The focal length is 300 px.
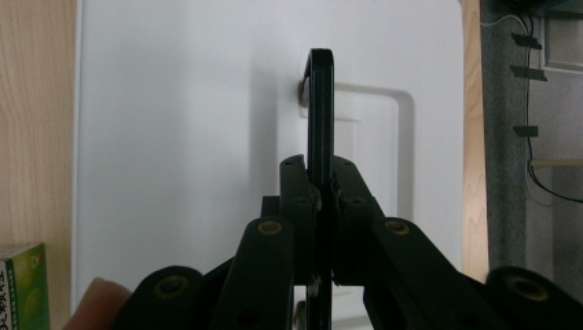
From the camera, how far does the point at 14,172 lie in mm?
218

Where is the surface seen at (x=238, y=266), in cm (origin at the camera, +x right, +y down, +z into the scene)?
(-1.0, 2.0, 5.9)

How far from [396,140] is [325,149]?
142 mm

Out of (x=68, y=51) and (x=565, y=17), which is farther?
(x=565, y=17)

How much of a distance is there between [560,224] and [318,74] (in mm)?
1711

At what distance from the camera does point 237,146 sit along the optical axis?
0.178 metres

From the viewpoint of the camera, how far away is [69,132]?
0.751 ft

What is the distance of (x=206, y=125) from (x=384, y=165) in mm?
125

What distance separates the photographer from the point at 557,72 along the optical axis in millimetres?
1301

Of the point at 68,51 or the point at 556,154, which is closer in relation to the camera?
the point at 68,51

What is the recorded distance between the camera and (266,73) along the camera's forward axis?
181mm

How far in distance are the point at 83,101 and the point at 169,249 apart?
9.0 cm

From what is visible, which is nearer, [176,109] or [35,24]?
[176,109]

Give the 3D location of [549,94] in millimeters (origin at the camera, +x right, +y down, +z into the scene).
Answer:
(1123, -306, 1289)

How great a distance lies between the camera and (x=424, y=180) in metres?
0.215

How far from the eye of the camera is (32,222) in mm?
221

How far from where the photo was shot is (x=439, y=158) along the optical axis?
219 millimetres
